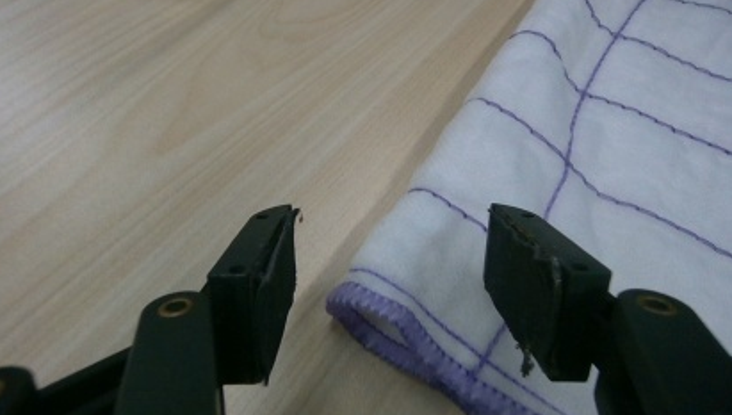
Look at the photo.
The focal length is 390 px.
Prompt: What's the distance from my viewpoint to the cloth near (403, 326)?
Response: 10.6 cm

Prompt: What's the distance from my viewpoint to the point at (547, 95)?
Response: 16.0 cm

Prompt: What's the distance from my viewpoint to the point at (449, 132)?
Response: 14.6 cm

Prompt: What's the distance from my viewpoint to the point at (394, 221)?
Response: 12.3 cm

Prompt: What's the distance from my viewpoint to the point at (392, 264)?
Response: 11.4 cm

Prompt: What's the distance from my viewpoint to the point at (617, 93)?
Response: 17.0 cm

